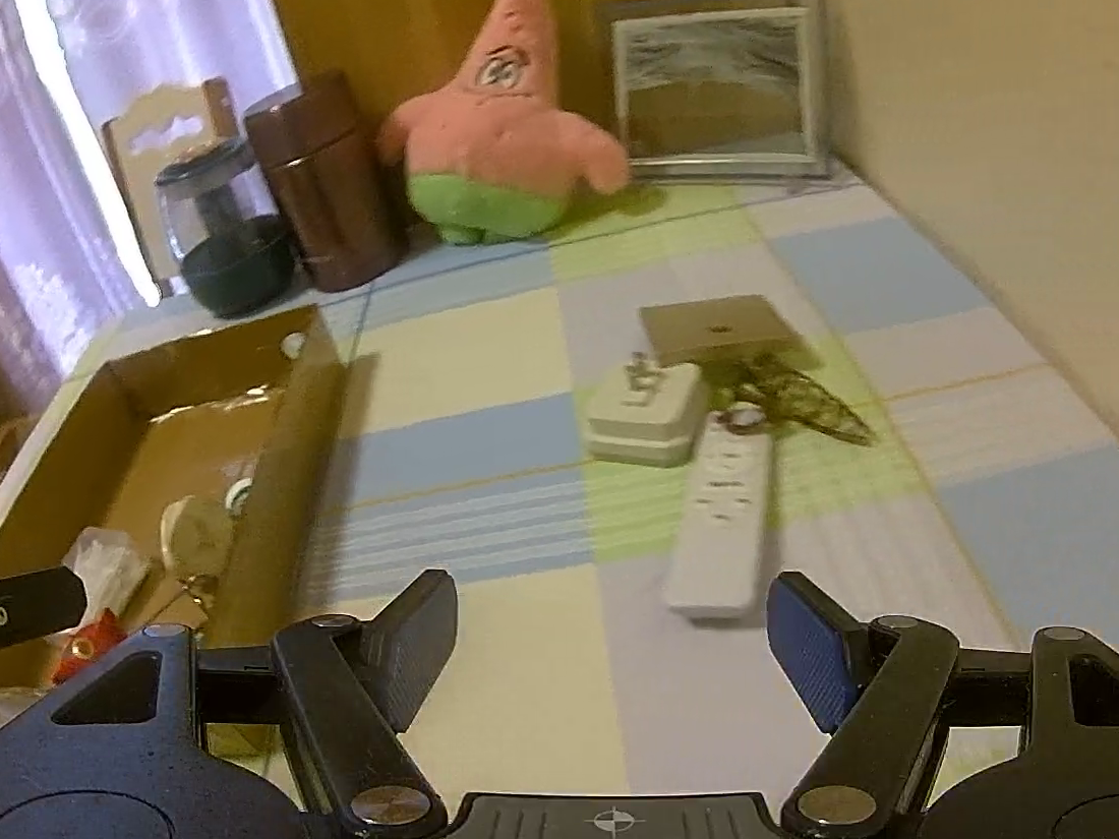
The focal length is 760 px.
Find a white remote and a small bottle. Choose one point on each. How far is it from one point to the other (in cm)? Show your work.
White remote: at (713, 579), depth ≈ 32.5 cm
Small bottle: at (311, 142), depth ≈ 61.3 cm
Difference across the image ≈ 43.9 cm
Depth difference = 61.3 - 32.5 = 28.8 cm
Straight-line distance = √(difference across the image² + depth difference²) = √(43.9² + 28.8²) = 52.5 cm
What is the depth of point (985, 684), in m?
0.080
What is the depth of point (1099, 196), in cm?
32.8
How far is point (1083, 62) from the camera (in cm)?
30.2
